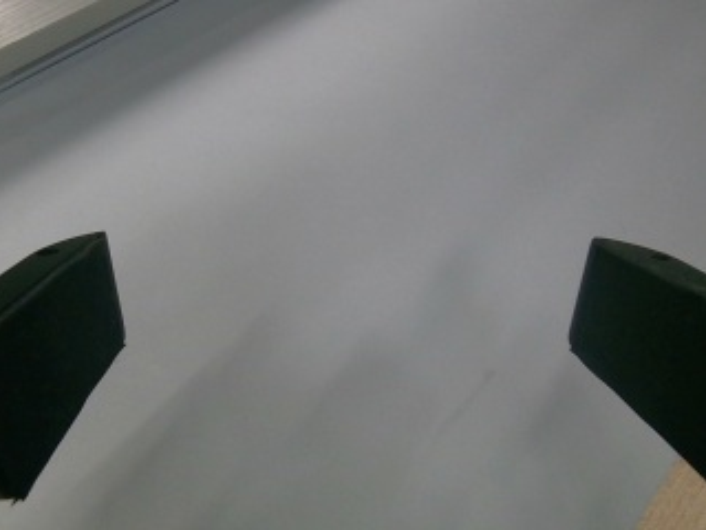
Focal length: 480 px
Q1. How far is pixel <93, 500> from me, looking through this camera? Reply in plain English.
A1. Pixel <93, 500> is at a depth of 10.6cm.

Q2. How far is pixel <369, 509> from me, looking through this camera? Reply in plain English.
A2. Pixel <369, 509> is at a depth of 11.1cm.

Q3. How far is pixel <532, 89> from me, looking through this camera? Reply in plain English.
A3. Pixel <532, 89> is at a depth of 19.2cm.

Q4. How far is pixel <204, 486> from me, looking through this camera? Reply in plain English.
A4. Pixel <204, 486> is at a depth of 11.0cm.

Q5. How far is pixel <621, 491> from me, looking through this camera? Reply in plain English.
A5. Pixel <621, 491> is at a depth of 11.9cm.

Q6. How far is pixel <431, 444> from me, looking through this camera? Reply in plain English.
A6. Pixel <431, 444> is at a depth of 12.0cm.

